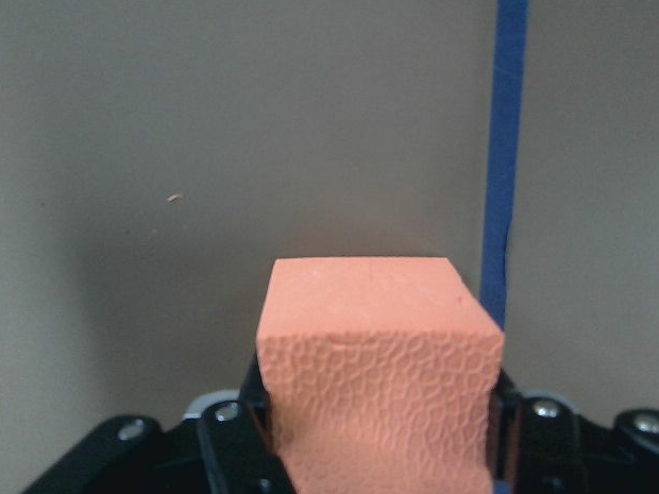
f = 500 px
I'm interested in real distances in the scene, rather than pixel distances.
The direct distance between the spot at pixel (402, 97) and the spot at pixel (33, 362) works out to 162 millimeters.
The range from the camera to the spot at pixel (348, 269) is 162 millimeters.
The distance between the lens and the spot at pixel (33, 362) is 182 millimeters.
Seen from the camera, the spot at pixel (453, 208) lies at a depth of 170 millimeters.
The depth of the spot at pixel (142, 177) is 166 millimeters.
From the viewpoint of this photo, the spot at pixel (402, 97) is 160 millimeters away.
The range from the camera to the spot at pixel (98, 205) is 168 millimeters.
